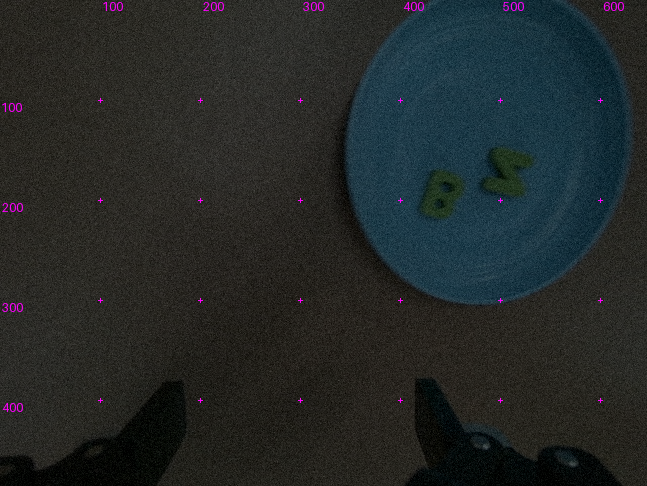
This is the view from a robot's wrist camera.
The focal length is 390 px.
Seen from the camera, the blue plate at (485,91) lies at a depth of 26.0 centimetres.
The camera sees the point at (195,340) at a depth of 25.7 centimetres.
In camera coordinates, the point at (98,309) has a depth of 24.2 centimetres.
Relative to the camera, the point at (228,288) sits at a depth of 25.5 centimetres.
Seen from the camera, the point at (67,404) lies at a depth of 24.8 centimetres.
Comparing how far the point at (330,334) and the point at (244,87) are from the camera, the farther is the point at (330,334).
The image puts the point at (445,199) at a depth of 25.9 centimetres.
